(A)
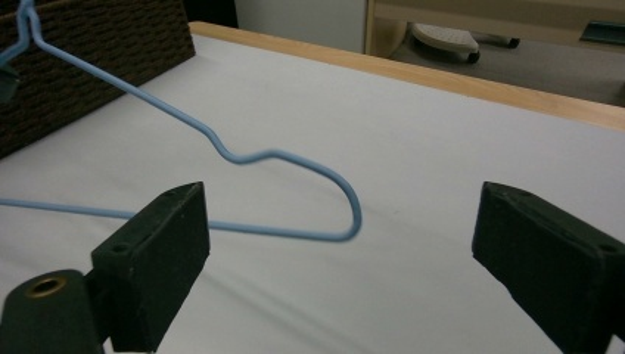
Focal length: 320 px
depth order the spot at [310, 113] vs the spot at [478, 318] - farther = the spot at [310, 113]
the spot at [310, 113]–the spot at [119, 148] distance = 22.1 cm
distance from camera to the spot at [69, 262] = 25.6 cm
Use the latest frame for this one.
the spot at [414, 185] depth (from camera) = 29.9 cm
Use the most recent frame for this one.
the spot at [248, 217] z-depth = 28.1 cm
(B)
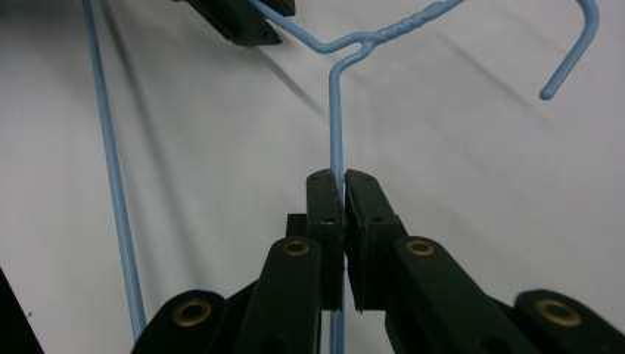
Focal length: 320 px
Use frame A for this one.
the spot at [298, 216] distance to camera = 27.9 cm
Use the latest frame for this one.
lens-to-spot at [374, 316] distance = 12.7 cm
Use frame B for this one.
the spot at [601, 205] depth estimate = 14.3 cm
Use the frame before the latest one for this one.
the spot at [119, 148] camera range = 35.9 cm
